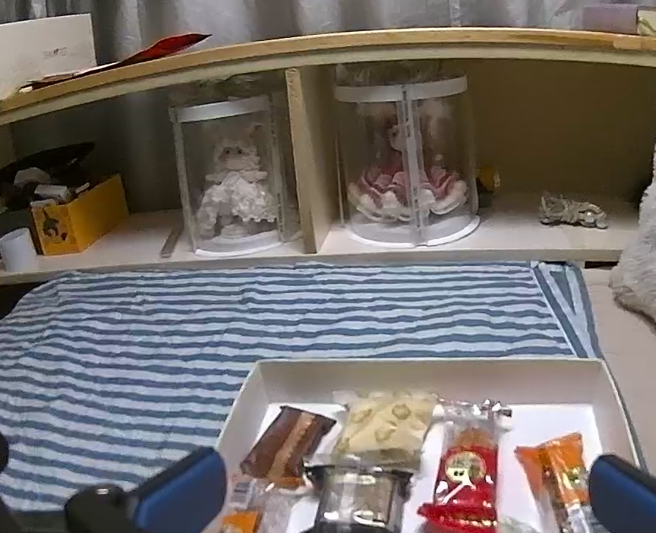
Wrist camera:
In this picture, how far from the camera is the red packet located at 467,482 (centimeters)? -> 38.5 centimetres
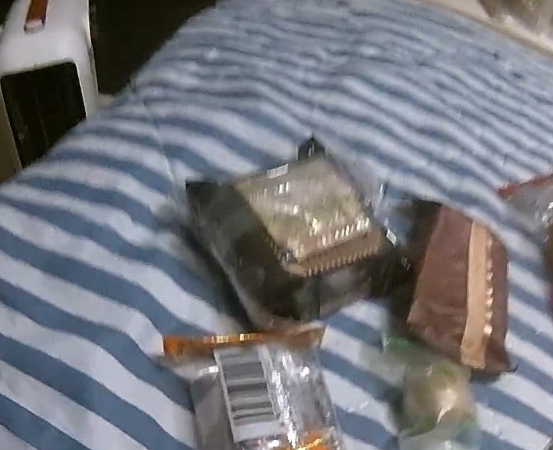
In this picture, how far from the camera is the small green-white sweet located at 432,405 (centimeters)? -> 17.4 centimetres
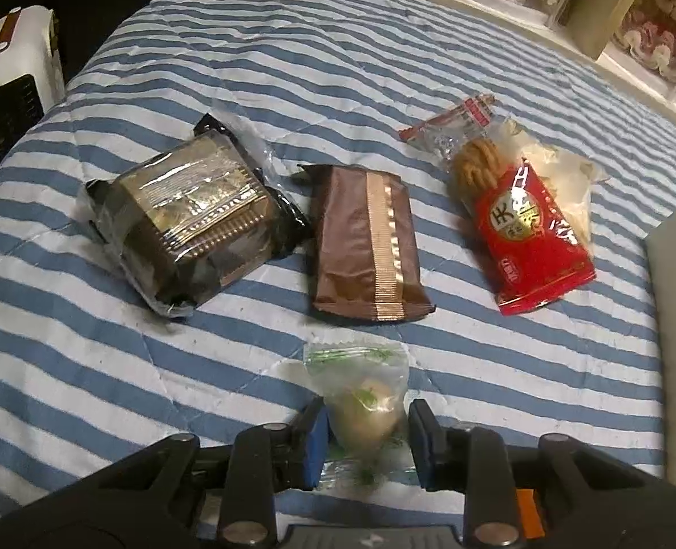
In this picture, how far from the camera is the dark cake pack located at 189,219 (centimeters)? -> 15.9 centimetres
